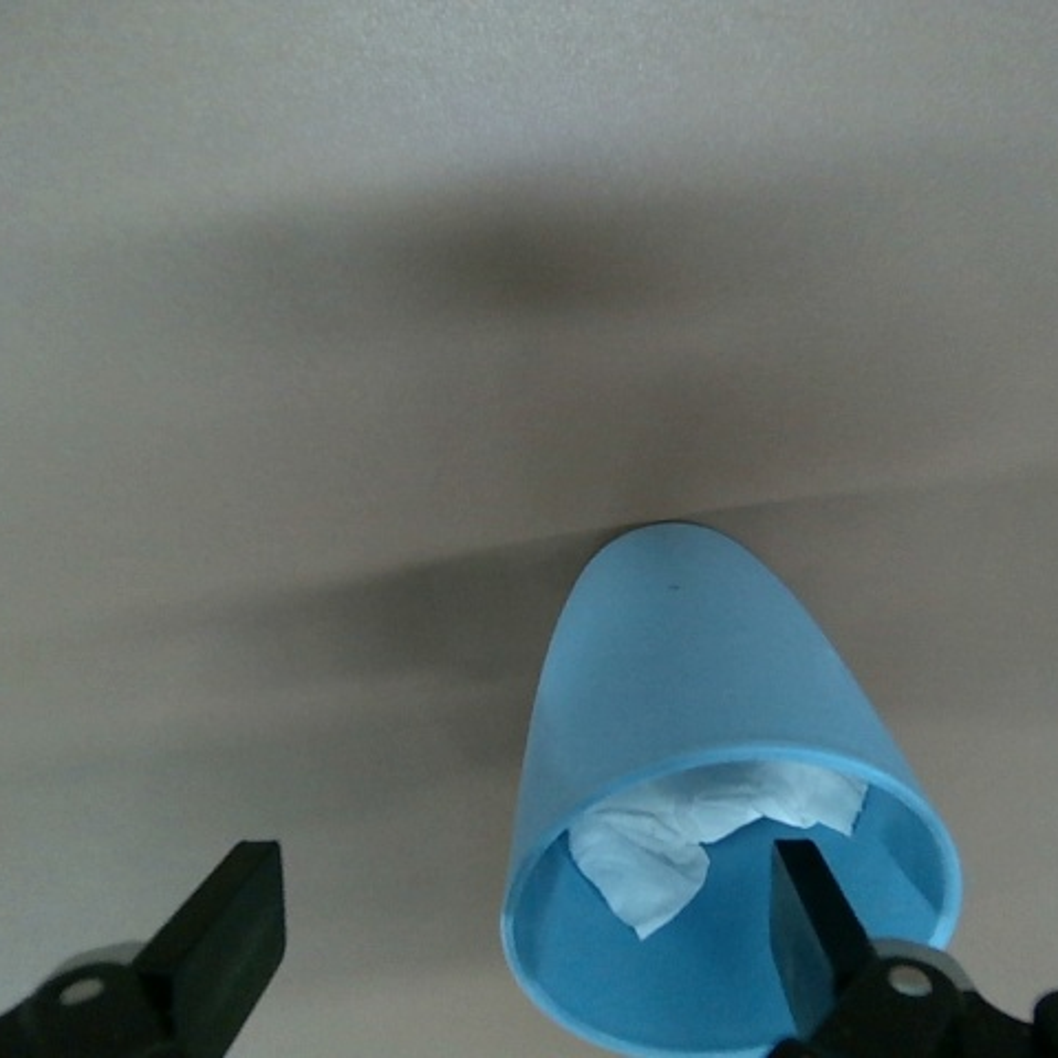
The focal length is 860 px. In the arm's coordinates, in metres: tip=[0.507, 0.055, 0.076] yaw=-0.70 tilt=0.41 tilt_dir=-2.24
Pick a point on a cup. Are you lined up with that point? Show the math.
Cup: at (697, 706)
Spot straight below the gripper: (528, 861)
Gap right in the picture ≈ 0.030 m
Gap up in the picture ≈ 0.042 m
Picture right, in the arm's axes = (cos(yaw), sin(yaw)) = (cos(-0.70), sin(-0.70)) = (0.765, -0.644)
Picture up, in the arm's axes = (-sin(yaw), cos(yaw)) = (0.644, 0.765)
Move = gap right × picture right + gap up × picture up = 0.030 × (0.765, -0.644) + 0.042 × (0.644, 0.765) = (0.050, 0.013) m
New position = tip + move = (0.507, 0.055) + (0.050, 0.013) = (0.557, 0.068) m
Length of the move = √(0.050² + 0.013²) = 0.052 m
Lined up (within 0.02 m)? 0.052 ≥ 0.02, so no
